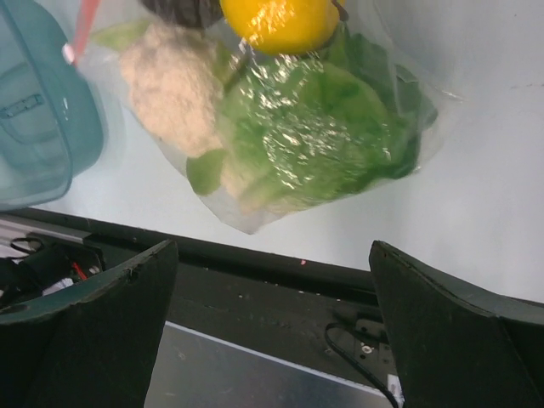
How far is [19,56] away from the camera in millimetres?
435

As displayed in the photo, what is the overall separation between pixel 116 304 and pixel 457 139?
0.860ft

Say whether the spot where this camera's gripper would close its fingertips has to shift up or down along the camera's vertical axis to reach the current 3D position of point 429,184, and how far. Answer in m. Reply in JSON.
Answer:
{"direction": "up", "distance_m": 0.036}

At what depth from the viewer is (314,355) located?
1.369 feet

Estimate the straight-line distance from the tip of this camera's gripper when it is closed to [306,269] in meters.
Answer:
0.24

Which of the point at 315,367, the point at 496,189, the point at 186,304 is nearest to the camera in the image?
the point at 496,189

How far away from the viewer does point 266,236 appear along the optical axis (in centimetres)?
38.1

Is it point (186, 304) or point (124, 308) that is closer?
point (124, 308)

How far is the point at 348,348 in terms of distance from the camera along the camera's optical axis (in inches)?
15.20

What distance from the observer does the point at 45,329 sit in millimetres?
64

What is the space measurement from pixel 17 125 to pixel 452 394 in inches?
24.59

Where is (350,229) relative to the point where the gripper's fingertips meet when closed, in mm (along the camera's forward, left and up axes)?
(181, -76, -7)

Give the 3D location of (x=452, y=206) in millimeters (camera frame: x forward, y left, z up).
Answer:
(280, -150, -1)

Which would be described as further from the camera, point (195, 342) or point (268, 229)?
point (195, 342)

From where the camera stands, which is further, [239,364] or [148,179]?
[239,364]

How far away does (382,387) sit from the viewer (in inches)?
14.91

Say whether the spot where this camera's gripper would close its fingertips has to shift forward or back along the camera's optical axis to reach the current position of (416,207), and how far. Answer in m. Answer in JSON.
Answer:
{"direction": "forward", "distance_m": 0.144}

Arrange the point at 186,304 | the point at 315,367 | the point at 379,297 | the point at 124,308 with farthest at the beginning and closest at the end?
the point at 186,304 → the point at 315,367 → the point at 379,297 → the point at 124,308

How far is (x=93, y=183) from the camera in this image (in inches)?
18.98

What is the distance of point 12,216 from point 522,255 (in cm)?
81.1

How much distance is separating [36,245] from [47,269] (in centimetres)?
9.9

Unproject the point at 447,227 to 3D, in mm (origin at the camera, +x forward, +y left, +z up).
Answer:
(289, -150, -18)

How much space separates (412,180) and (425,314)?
21.2 cm

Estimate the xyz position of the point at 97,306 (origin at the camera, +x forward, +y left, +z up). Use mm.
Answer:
(83, 45, -25)

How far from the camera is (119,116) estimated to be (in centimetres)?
40.5

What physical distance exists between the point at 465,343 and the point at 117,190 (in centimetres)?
47.5

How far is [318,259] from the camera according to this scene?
36.3 centimetres
